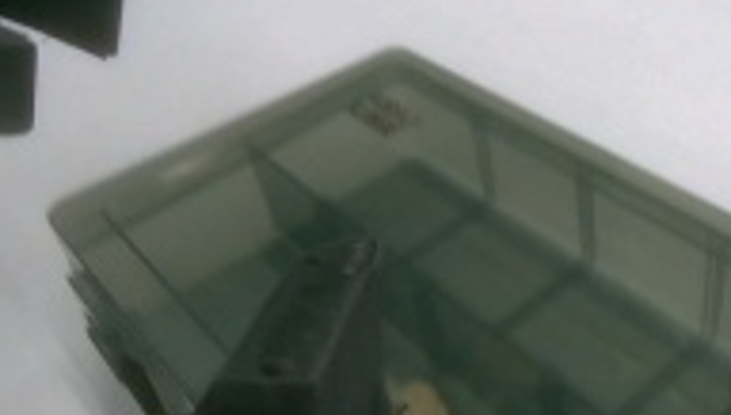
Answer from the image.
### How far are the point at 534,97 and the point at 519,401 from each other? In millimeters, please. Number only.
172

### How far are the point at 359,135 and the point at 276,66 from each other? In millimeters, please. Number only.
116

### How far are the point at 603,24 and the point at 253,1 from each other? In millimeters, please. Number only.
193

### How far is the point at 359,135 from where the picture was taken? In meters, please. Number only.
0.310

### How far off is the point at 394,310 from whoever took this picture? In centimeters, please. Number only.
25.1

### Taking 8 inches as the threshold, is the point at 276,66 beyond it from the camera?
Yes

